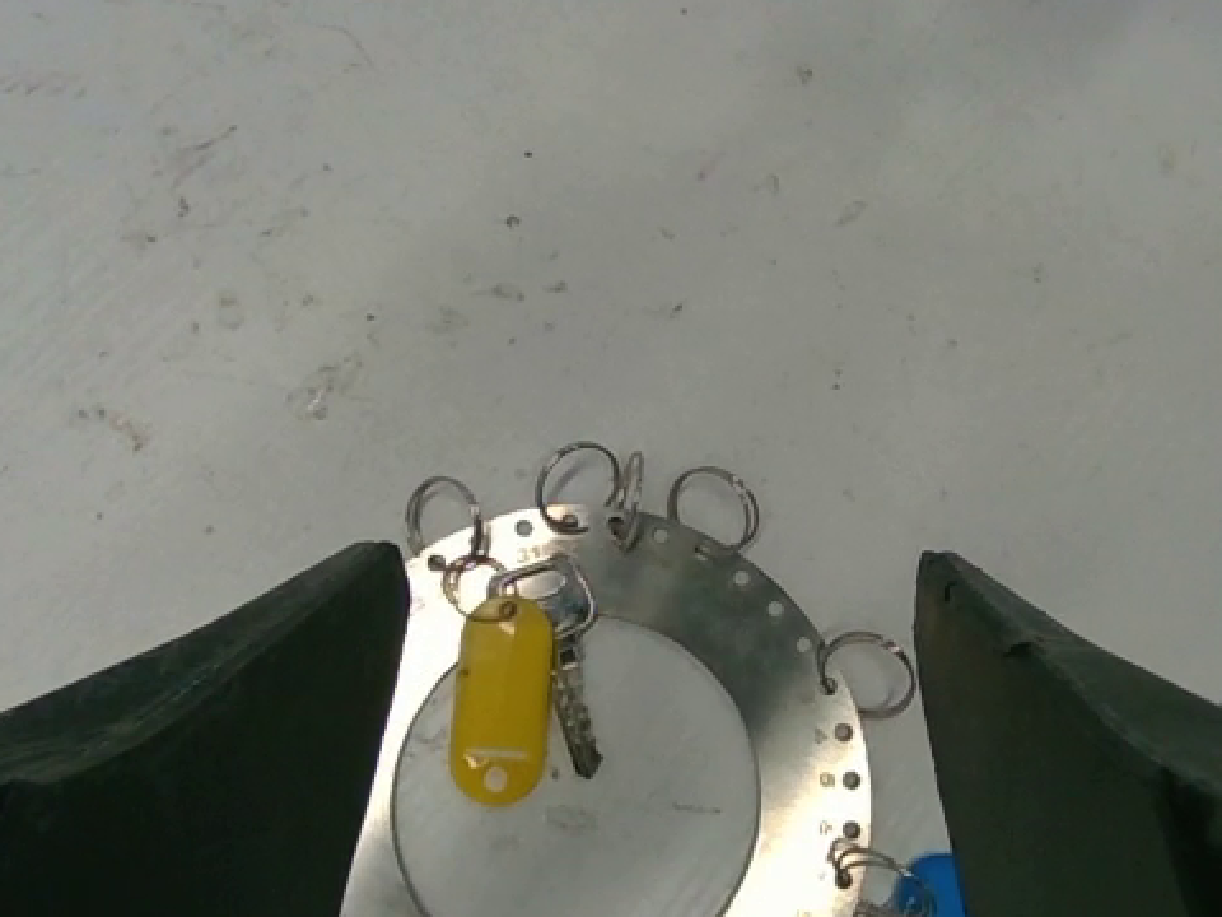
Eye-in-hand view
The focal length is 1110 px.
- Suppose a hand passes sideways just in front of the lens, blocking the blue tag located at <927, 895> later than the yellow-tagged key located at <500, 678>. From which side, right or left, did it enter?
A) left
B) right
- A
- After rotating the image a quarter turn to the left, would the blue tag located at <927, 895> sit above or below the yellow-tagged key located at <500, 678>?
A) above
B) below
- A
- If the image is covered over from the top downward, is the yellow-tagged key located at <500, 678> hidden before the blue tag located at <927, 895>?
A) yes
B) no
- A
